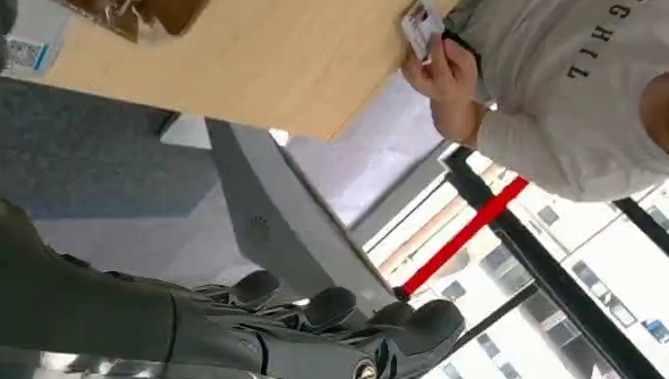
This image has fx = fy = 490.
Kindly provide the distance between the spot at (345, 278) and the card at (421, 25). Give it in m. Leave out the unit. 0.89
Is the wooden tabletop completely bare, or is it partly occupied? The tabletop is partly occupied, with a brown item in clear plastic resting on it.
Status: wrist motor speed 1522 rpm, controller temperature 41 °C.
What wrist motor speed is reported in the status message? The reported wrist motor speed is 1522 rpm.
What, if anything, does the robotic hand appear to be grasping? Nothing that can be clearly seen.
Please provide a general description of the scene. The view is tilted and shows a dark robotic hand in front of a light wooden table with a grey base. A person in a pale printed top stands at the table holding a small card. Large windows with buildings outside and a bright red strip are visible behind.
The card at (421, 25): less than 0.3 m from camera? No
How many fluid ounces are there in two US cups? 16 US fluid ounces
